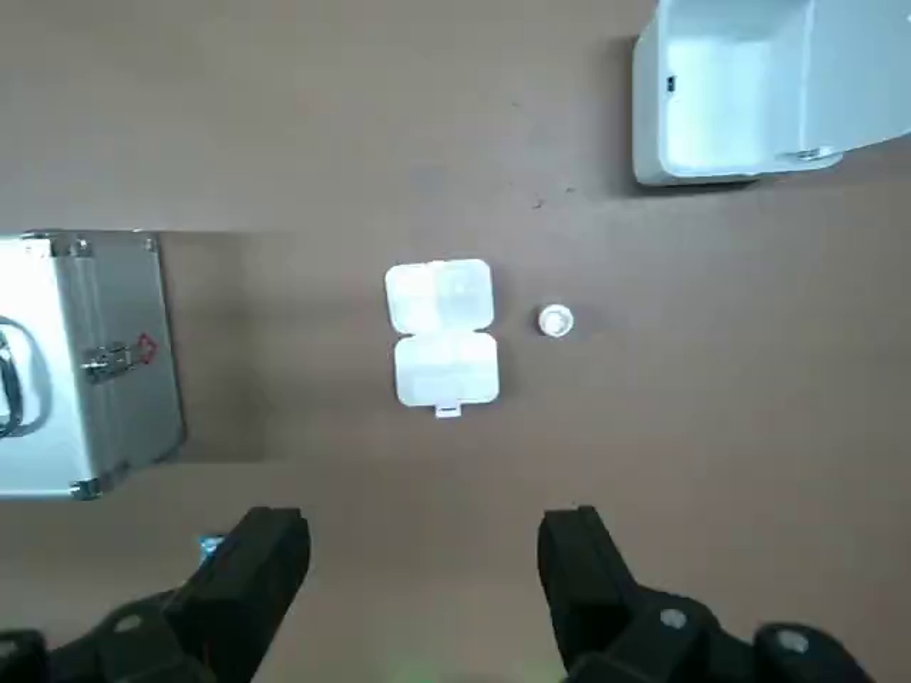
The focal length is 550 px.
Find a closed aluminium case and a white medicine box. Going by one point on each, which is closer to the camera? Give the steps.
Closed aluminium case: at (73, 362), depth: about 48.4 cm
White medicine box: at (441, 335), depth: about 59.6 cm
Comparison: 48.4 < 59.6
Answer: closed aluminium case
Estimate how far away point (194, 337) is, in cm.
63.3
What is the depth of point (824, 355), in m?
0.58
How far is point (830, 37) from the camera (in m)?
0.43
